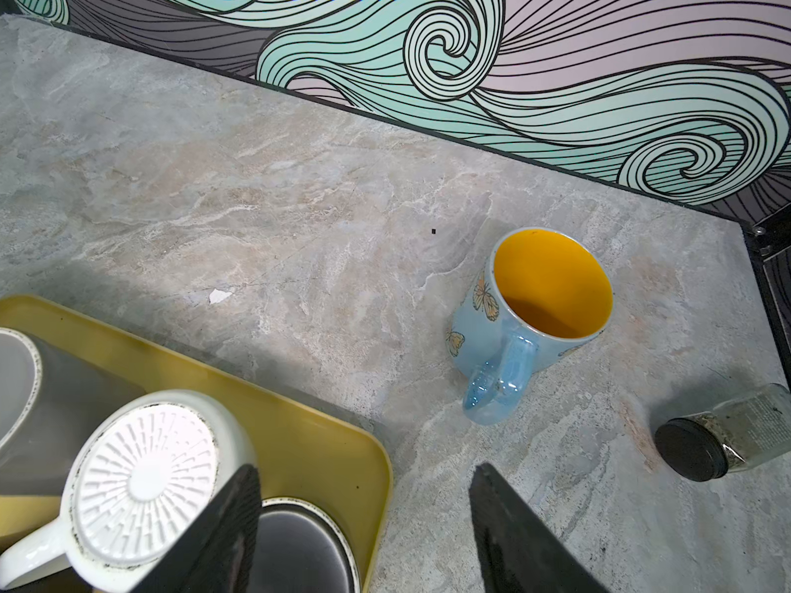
A speaker who always confuses left and right asks for 'the left one' of the blue mug at (539, 268) and the jar at (717, 441) in this picture. Which do they actually want, the blue mug at (539, 268) or the jar at (717, 441)? Answer in JSON.
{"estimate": "the jar"}

Working rightmost-first in the camera view, which should be grasped before the other, the blue mug at (539, 268) or the jar at (717, 441)? Answer in JSON.
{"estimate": "the jar"}

